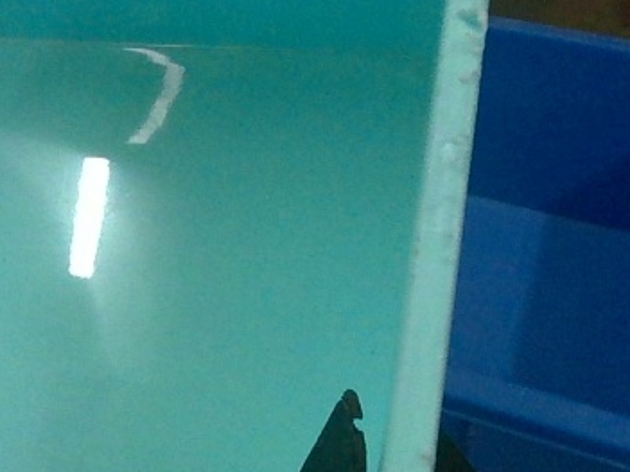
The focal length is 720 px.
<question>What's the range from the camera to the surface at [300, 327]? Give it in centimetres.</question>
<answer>16.0 cm</answer>
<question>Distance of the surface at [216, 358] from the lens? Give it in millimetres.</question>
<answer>162 mm</answer>
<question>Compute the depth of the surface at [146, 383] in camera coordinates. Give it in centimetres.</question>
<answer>16.4 cm</answer>
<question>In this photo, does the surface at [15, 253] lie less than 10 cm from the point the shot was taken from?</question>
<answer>No</answer>
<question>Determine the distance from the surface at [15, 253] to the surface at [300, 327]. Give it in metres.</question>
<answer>0.076 m</answer>
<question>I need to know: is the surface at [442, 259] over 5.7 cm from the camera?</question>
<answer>Yes</answer>
